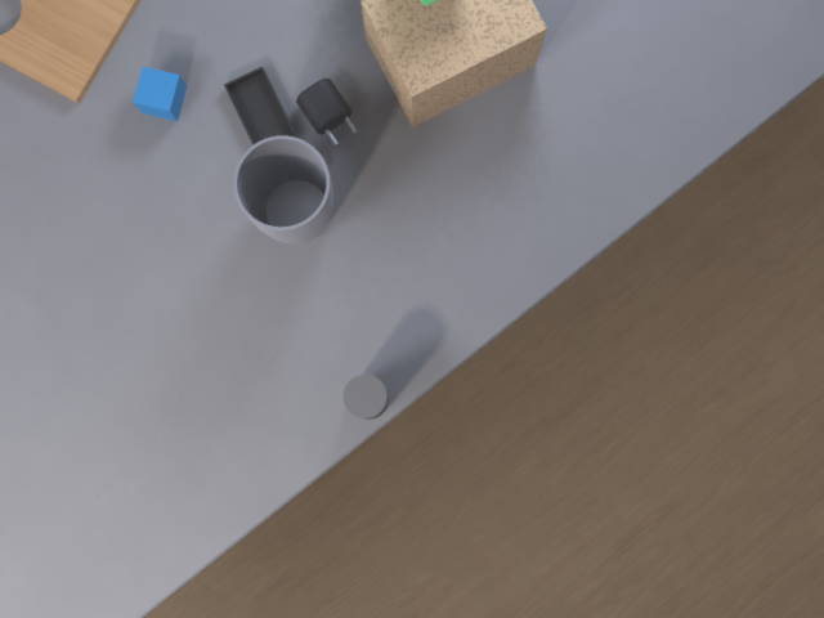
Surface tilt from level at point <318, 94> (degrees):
1
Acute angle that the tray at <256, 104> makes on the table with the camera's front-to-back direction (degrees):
22
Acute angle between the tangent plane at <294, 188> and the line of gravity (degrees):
89
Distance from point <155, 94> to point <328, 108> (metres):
0.143
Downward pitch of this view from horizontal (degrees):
84
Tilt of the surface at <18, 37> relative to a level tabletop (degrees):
0
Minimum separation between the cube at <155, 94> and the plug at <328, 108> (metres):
0.096
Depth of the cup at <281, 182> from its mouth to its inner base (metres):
0.104
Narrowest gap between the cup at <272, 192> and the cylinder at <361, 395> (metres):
0.117
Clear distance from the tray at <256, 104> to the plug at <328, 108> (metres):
0.012
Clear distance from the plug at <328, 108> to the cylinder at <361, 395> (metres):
0.195
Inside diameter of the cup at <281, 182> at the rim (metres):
0.067
